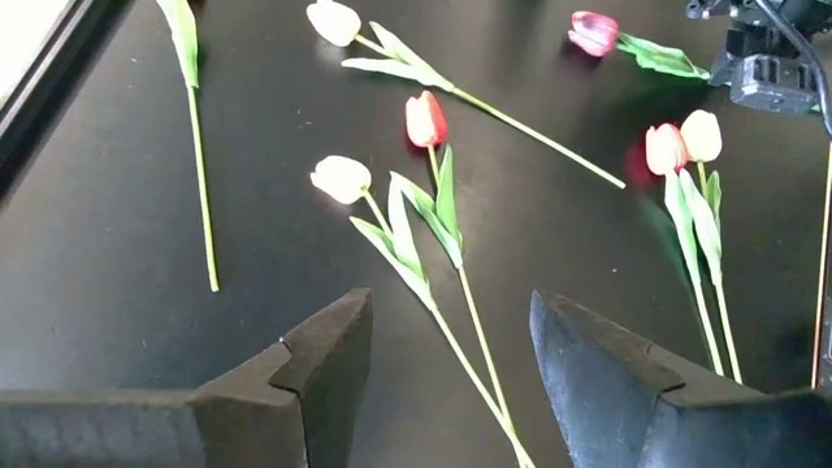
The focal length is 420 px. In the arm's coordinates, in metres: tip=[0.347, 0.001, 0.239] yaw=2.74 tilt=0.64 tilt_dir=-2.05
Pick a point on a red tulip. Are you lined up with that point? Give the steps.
Red tulip: pixel (593, 33)
Spot straight below the gripper: (415, 346)
Offset right in the picture: about 0.173 m
Offset up in the picture: about 0.296 m
Picture right, in the arm's axes = (cos(yaw), sin(yaw)) = (cos(2.74), sin(2.74)) = (-0.920, 0.391)
Picture up, in the arm's axes = (-sin(yaw), cos(yaw)) = (-0.391, -0.920)
Move = offset right * picture right + offset up * picture up = 0.173 * (-0.920, 0.391) + 0.296 * (-0.391, -0.920) = (-0.275, -0.205) m
Target = tip + move = (0.347, 0.001) + (-0.275, -0.205) = (0.072, -0.204) m
Distance to move = sqrt((-0.275)^2 + (-0.205)^2) = 0.343 m
Lined up (within 0.02 m)? 0.343 >= 0.02, so no
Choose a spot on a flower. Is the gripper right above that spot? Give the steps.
Flower: pixel (342, 177)
Spot straight below the gripper: (415, 346)
Offset right in the picture: about -0.063 m
Offset up in the picture: about 0.136 m
Picture right, in the arm's axes = (cos(yaw), sin(yaw)) = (cos(2.74), sin(2.74)) = (-0.920, 0.391)
Picture up, in the arm's axes = (-sin(yaw), cos(yaw)) = (-0.391, -0.920)
Move = offset right * picture right + offset up * picture up = -0.063 * (-0.920, 0.391) + 0.136 * (-0.391, -0.920) = (0.005, -0.150) m
Target = tip + move = (0.347, 0.001) + (0.005, -0.150) = (0.352, -0.149) m
Distance to move = sqrt(0.005^2 + (-0.150)^2) = 0.150 m
Lined up (within 0.02 m)? 0.150 >= 0.02, so no
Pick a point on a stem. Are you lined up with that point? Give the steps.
Stem: pixel (458, 91)
Spot straight below the gripper: (415, 346)
Offset right in the picture: about 0.040 m
Offset up in the picture: about 0.235 m
Picture right, in the arm's axes = (cos(yaw), sin(yaw)) = (cos(2.74), sin(2.74)) = (-0.920, 0.391)
Picture up, in the arm's axes = (-sin(yaw), cos(yaw)) = (-0.391, -0.920)
Move = offset right * picture right + offset up * picture up = 0.040 * (-0.920, 0.391) + 0.235 * (-0.391, -0.920) = (-0.129, -0.201) m
Target = tip + move = (0.347, 0.001) + (-0.129, -0.201) = (0.218, -0.200) m
Distance to move = sqrt((-0.129)^2 + (-0.201)^2) = 0.239 m
Lined up (within 0.02 m)? 0.239 >= 0.02, so no
